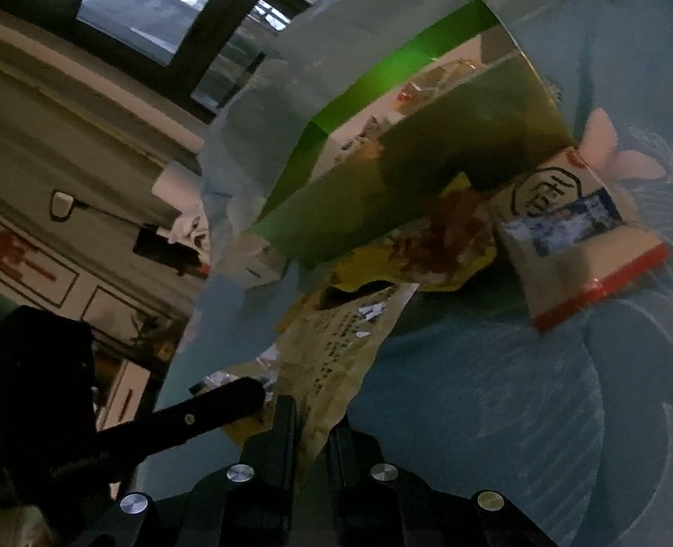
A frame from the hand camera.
From the camera's viewpoint, the farther of the spot at pixel (238, 362) and the spot at pixel (536, 134) is the spot at pixel (238, 362).
Of the spot at pixel (143, 208) and the spot at pixel (439, 259), the camera is closer to the spot at pixel (439, 259).
From the viewpoint of this photo, the spot at pixel (384, 56) is 45.3 centimetres away.
The depth of the spot at pixel (415, 163) is 20.1 centimetres.
Seen from the camera, the spot at pixel (293, 425) lies at a depth of 9.7 centimetres.
The distance of the spot at pixel (238, 362) from the spot at pixel (384, 56) is about 47.1 centimetres.
The vector from the spot at pixel (536, 134) to the spot at pixel (439, 259) has a length of 9.1 centimetres.
